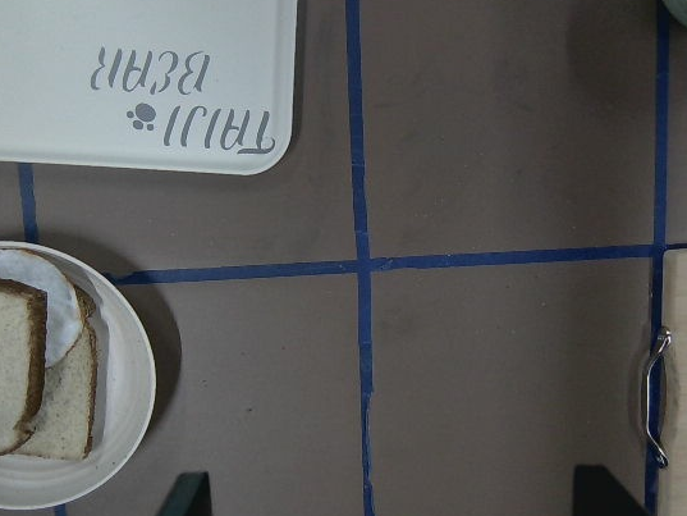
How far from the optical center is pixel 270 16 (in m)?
0.428

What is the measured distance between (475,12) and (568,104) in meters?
0.098

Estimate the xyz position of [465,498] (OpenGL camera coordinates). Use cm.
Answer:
(9.9, -19.5, -47.9)

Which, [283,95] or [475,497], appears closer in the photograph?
[283,95]

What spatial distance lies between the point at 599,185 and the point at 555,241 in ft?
0.177

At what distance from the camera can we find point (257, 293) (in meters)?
0.451

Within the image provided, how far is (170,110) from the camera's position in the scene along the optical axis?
431 mm

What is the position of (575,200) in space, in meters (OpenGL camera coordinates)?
(0.178, 0.044, -0.458)

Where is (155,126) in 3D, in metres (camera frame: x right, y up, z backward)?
(-0.136, 0.095, -0.432)

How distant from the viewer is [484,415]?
473 millimetres

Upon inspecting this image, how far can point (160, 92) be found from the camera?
0.429 m

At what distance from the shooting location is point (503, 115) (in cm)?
44.8

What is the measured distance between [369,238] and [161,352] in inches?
7.10

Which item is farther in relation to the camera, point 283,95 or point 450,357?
point 450,357

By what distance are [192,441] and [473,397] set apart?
0.733ft

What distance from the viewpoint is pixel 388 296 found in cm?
45.7

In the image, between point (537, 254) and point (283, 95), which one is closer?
point (283, 95)

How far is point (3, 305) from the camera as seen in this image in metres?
0.393

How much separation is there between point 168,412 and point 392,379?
175mm

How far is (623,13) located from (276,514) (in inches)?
18.40

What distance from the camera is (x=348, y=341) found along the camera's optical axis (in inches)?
18.08
